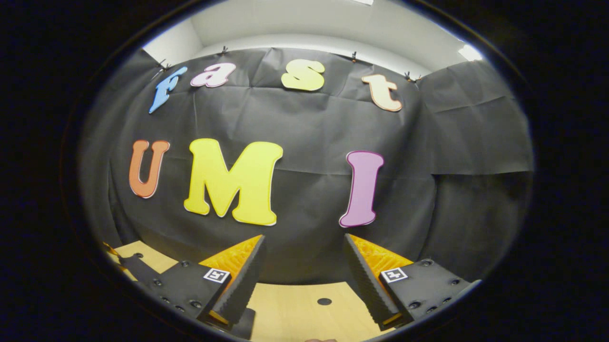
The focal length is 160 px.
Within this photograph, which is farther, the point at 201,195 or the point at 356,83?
the point at 356,83

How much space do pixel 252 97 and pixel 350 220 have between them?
0.685m

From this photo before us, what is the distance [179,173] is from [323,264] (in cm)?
71.3

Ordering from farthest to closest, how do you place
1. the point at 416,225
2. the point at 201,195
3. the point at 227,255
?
the point at 416,225
the point at 201,195
the point at 227,255

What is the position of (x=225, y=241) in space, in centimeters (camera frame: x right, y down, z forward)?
(-29.0, 27.6, 45.3)

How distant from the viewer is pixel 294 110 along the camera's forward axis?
56.5 cm

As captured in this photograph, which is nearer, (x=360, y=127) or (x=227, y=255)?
(x=227, y=255)

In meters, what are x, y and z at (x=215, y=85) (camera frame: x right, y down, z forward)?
(-0.424, -0.481, 0.509)

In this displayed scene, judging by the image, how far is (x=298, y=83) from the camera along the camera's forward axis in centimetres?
56.8

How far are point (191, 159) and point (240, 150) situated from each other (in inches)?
8.52

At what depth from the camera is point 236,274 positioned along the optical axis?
0.071m

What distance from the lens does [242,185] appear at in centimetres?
49.1

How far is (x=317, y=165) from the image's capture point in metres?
0.541

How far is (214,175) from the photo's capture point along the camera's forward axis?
476 millimetres

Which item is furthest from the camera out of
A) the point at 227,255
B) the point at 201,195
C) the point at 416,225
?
the point at 416,225

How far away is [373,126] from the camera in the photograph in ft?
1.891

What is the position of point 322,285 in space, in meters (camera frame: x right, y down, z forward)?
(0.077, 0.563, 0.510)

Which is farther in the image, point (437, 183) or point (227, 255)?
point (437, 183)

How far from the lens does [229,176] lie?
19.15 inches

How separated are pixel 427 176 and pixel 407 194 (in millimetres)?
137

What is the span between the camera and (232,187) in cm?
48.4

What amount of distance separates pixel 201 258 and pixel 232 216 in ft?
0.938

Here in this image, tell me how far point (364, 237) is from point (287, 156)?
18.75 inches
